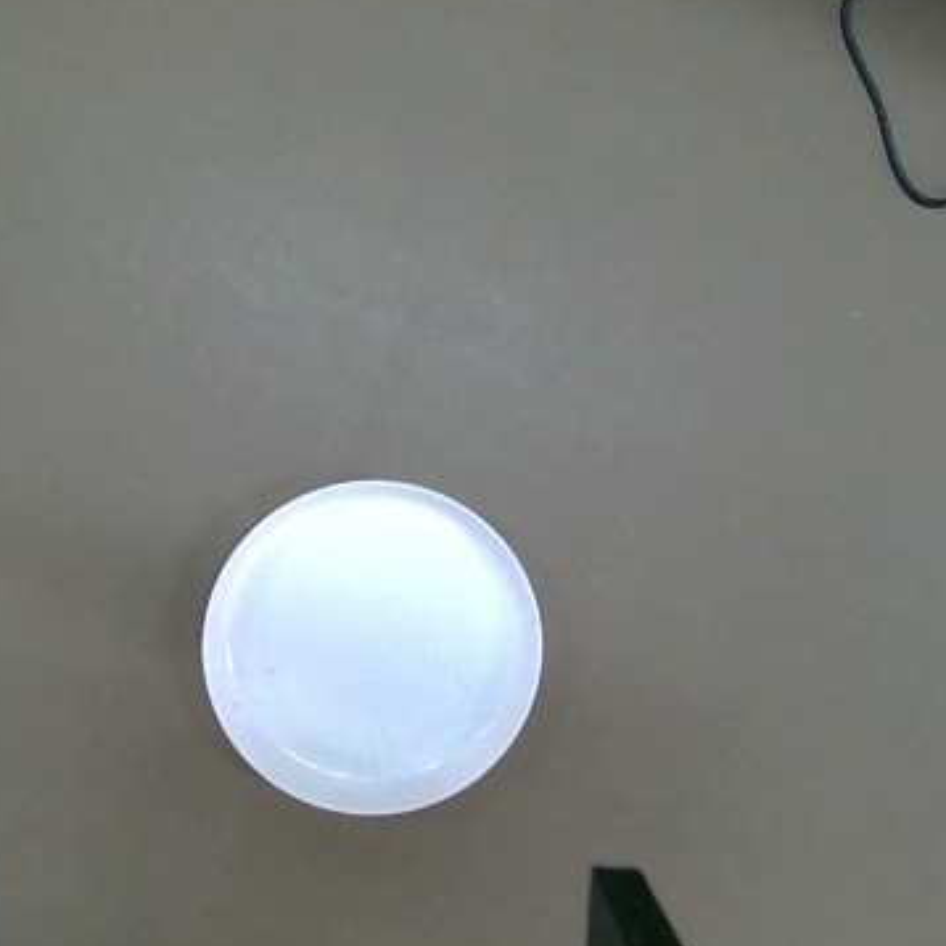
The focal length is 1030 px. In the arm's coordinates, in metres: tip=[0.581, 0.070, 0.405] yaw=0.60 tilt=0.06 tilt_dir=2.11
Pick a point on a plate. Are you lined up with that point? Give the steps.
Plate: at (373, 619)
Spot straight below the gripper: (337, 585)
Offset right in the picture ≈ 0.021 m
Offset up in the picture ≈ -0.019 m
Picture right, in the arm's axes = (cos(yaw), sin(yaw)) = (cos(0.60), sin(0.60)) = (0.825, 0.565)
Picture up, in the arm's axes = (-sin(yaw), cos(yaw)) = (-0.565, 0.825)
Move = offset right × picture right + offset up × picture up = 0.021 × (0.825, 0.565) + (-0.019) × (-0.565, 0.825) = (0.028, -0.004) m
Goal = tip + move = (0.581, 0.070) + (0.028, -0.004) = (0.609, 0.066) m
Distance to move = √(0.028² + (-0.004)²) = 0.028 m
Lined up (within 0.02 m)? 0.028 ≥ 0.02, so no
